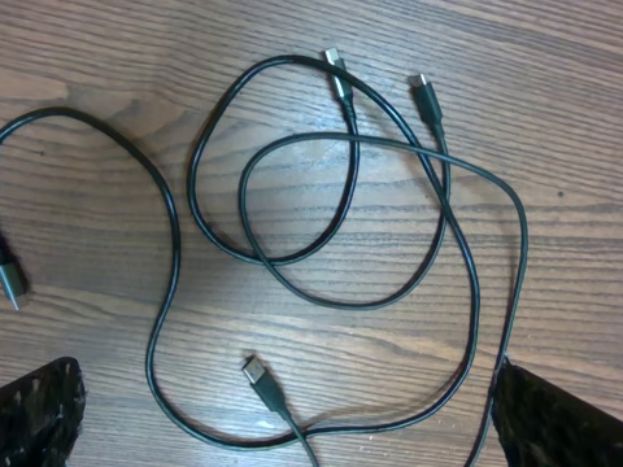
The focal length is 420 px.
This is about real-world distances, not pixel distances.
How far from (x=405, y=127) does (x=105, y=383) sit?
0.255 metres

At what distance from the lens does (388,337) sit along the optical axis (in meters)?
0.298

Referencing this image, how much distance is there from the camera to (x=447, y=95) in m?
0.268

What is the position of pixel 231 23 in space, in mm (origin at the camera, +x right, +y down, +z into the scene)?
(-46, -120, 239)

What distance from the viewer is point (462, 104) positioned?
27.1 centimetres

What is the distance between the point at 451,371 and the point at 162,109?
26.6cm

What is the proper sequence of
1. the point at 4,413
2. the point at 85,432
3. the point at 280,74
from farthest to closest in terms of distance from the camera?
the point at 85,432 > the point at 280,74 > the point at 4,413

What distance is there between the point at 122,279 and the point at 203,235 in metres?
0.058

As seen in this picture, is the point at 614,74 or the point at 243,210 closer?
the point at 243,210

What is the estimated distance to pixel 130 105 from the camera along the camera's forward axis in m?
0.240

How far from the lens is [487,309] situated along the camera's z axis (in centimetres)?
30.6

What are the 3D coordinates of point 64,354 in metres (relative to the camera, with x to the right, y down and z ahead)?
(-0.160, 0.078, 0.264)

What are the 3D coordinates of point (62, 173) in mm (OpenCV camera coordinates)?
(-146, -36, 241)

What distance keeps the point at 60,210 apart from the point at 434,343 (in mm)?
262

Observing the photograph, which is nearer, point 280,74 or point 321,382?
point 280,74

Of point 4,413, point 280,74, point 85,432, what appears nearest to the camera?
point 4,413

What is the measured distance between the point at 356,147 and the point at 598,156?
0.171m

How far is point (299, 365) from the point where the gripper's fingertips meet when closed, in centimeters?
20.5

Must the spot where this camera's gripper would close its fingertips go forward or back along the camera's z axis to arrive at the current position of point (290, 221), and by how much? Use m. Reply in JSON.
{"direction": "forward", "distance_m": 0.174}

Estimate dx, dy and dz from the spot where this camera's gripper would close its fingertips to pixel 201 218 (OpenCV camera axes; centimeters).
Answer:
(-6.3, -4.3, 16.1)

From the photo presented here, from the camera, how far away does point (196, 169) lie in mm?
251

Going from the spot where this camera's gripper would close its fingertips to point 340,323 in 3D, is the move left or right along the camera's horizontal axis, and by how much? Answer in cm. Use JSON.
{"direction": "right", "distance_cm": 2.4}

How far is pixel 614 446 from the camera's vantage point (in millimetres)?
63

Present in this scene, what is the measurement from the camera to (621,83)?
0.285 m

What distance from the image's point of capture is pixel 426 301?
297 mm

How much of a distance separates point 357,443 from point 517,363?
133mm

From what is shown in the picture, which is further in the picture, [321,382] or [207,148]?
[321,382]
